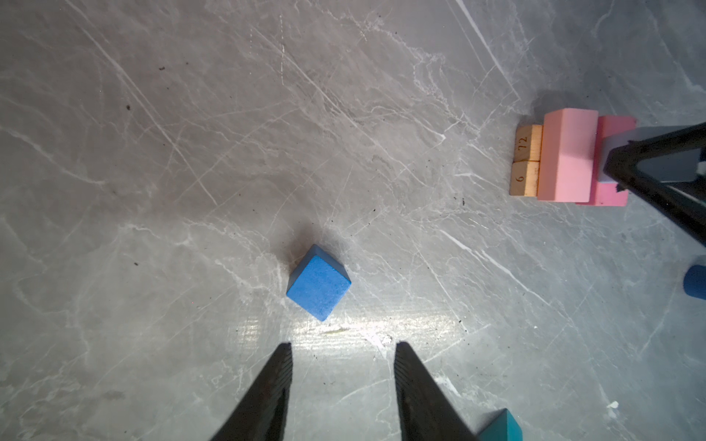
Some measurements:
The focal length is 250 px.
After a 7.9 cm push forward along its pointing axis, is the end effector still shy of the light-blue cube at (607, 152)? Format: JSON Answer: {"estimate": true}
What left-right and up-down translation of the end effector aligns it with the pink bars at (567, 152), leaving depth alone? Report lengths in centimetres. Format: JSON Positive means left and down. Answer: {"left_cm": -15.8, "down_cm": -4.8}
Could you work out how far sideways the hand has to go to line up with the dark-blue cube at (319, 286)? Report lengths in centimetres. Format: JSON Count left as positive. Answer: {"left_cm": 1.4}
vertical offset of the light-blue cube at (607, 152) from the tool axis in the end effector's frame? Report lengths in centimetres. Format: JSON Count down as positive. Answer: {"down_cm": -4.8}
